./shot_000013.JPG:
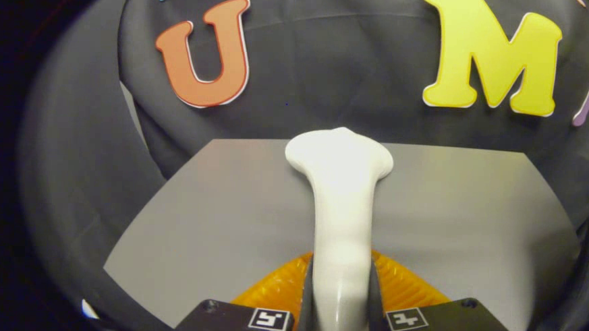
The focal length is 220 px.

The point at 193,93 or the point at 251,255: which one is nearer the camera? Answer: point at 251,255
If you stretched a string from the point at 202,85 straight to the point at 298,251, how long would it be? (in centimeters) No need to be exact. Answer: 43
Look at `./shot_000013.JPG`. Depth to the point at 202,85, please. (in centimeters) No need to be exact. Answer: 41
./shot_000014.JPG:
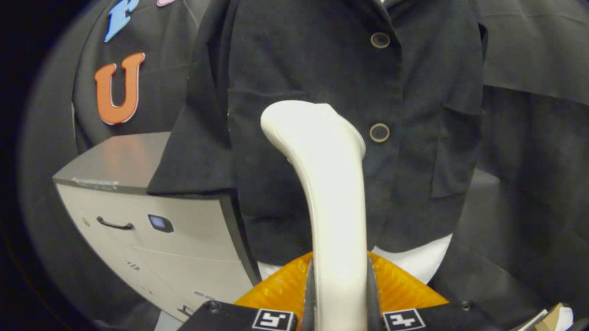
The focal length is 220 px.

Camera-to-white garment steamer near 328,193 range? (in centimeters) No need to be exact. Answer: 12
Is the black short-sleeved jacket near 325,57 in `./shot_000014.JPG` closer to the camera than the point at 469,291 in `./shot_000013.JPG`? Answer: no
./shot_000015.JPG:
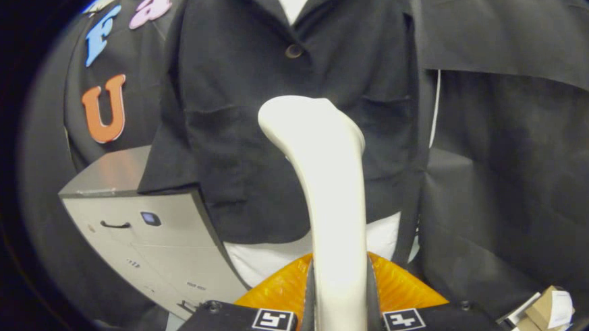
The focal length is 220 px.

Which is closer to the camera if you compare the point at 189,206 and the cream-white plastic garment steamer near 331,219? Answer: cream-white plastic garment steamer near 331,219
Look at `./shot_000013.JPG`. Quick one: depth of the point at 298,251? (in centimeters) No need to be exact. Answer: 14
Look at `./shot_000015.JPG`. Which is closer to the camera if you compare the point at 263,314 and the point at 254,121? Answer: point at 263,314
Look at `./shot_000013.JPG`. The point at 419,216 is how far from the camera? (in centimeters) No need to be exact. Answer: 14
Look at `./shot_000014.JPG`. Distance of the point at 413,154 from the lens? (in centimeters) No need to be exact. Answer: 24
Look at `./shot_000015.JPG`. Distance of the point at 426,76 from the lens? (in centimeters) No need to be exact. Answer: 69
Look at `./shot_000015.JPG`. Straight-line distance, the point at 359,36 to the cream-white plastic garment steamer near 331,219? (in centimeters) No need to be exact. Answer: 32
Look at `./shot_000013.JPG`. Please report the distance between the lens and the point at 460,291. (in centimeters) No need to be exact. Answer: 8
